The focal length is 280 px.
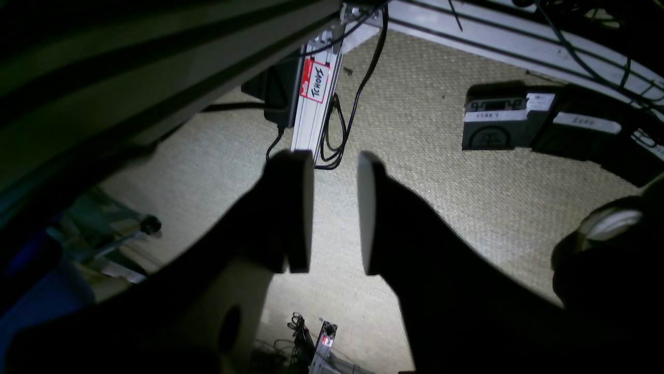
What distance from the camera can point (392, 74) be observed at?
1.986 ft
